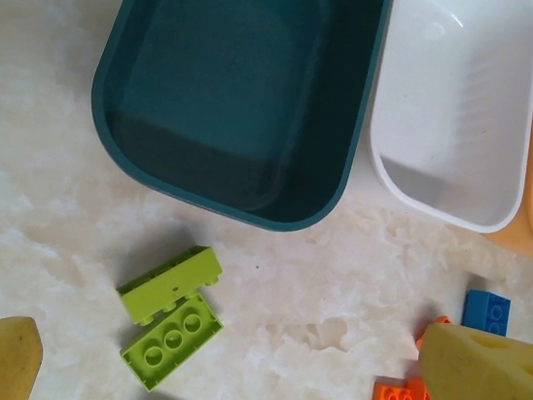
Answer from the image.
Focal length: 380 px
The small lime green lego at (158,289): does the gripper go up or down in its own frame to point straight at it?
down
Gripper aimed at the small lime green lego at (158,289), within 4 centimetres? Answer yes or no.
no
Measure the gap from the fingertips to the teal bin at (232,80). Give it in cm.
23.8 centimetres
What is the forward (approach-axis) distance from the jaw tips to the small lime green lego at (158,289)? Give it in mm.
116 millimetres
